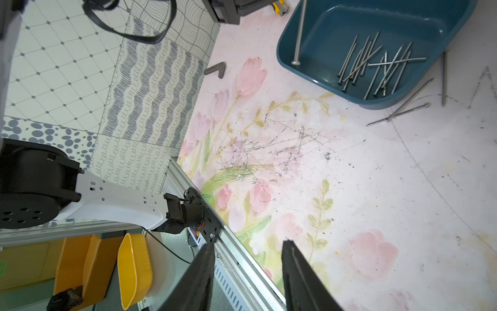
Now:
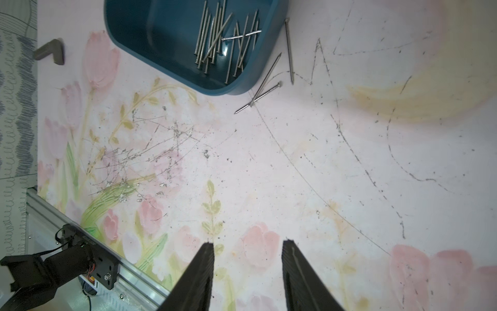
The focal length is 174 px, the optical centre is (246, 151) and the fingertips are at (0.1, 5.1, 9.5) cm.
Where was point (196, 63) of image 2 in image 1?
[338, 82]
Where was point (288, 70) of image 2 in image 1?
[439, 93]
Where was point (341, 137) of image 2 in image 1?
out of view
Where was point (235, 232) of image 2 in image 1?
[343, 233]
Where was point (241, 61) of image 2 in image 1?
[385, 83]
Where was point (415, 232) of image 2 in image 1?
out of view
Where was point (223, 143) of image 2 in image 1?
[348, 149]
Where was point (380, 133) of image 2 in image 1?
out of view
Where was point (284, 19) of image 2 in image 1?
[444, 49]
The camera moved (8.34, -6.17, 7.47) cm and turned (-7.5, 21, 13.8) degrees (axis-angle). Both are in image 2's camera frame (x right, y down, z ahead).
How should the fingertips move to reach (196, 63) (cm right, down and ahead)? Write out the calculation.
Match in image 1: (338, 82)
Lens distortion: small
With the camera's turn undone = (338, 82) rotated by (7.5, -21, -13.8) degrees = (250, 50)
Shift in x = 250 - 196 = 54 px
Pixels from centre = 250 - 246 = 4 px
Depth = (focal length × move right - pixels from centre × move ahead) / shift = (174 × 8.34 - 4 × 7.47) / 54 = (1451.16 - 29.88) / 54 = 1421.28 / 54 = 26.3 cm
Right of the camera ≈ -7.5 cm
Down from the camera ≈ -12.5 cm
Offset = (right, down, depth) - fingertips = (-7.5, -12.5, 26.3) - (0.1, 5.1, 9.5) = (-7.6, -17.6, 16.8) cm
Between the fingers? no
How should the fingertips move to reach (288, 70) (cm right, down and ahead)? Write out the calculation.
Match in image 1: (439, 93)
Lens distortion: small
With the camera's turn undone = (439, 93) rotated by (7.5, -21, -13.8) degrees = (325, 55)
Shift in x = 325 - 288 = 37 px
Pixels from centre = 325 - 246 = 79 px
Depth = (focal length × move right - pixels from centre × move ahead) / shift = (174 × 8.34 - 79 × 7.47) / 37 = (1451.16 - 590.13) / 37 = 861.03 / 37 = 23.3 cm
Right of the camera ≈ 5.6 cm
Down from the camera ≈ -10.1 cm
Offset = (right, down, depth) - fingertips = (5.6, -10.1, 23.3) - (0.1, 5.1, 9.5) = (5.5, -15.2, 13.8) cm
Between the fingers? no
